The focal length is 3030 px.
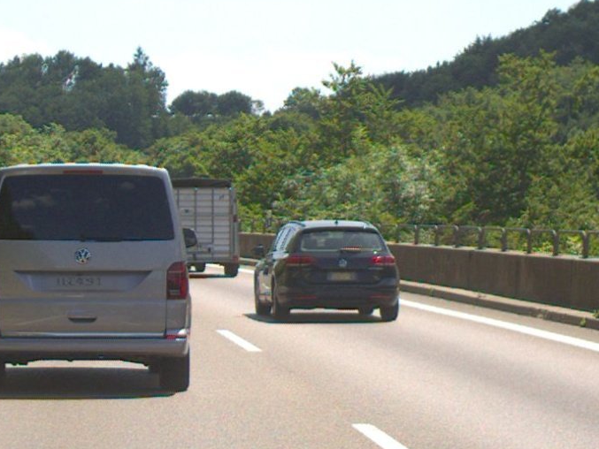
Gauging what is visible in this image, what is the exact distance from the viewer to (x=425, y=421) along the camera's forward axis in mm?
22316

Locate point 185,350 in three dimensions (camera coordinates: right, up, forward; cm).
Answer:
(-93, -102, 2467)

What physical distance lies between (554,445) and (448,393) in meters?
5.96

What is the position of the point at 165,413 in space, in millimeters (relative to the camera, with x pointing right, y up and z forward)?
(-1018, -1419, 22918)

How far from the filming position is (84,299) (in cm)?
2463

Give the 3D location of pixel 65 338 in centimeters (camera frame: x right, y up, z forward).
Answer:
(-190, -92, 2455)

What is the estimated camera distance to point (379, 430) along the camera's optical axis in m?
21.5

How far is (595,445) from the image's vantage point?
67.3 ft

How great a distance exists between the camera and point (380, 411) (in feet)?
77.9

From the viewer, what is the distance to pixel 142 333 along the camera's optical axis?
24.6 m

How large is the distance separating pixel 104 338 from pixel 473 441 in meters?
4.90

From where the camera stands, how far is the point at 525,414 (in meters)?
23.6

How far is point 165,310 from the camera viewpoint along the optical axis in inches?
973

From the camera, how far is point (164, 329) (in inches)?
974
